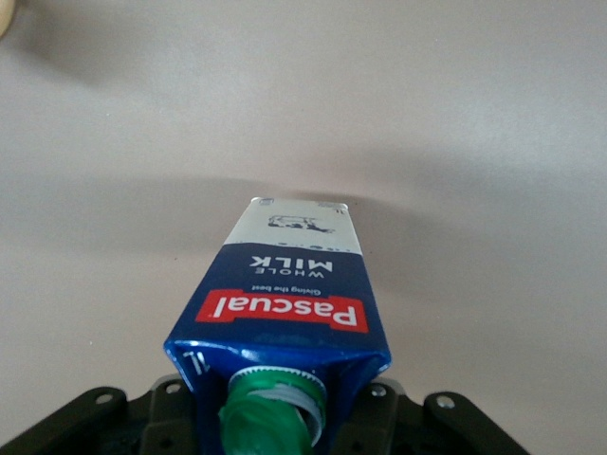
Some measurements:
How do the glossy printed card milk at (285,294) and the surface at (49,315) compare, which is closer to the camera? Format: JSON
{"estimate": "glossy printed card milk at (285,294)"}
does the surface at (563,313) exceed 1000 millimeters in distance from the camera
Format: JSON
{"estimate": false}
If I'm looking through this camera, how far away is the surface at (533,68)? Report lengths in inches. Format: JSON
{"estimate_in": 14.0}
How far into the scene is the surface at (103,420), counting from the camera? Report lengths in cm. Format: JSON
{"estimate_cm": 9.9}
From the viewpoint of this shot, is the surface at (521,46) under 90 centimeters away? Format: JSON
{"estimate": true}
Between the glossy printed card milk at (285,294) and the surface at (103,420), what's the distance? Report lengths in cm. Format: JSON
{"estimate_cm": 6.8}
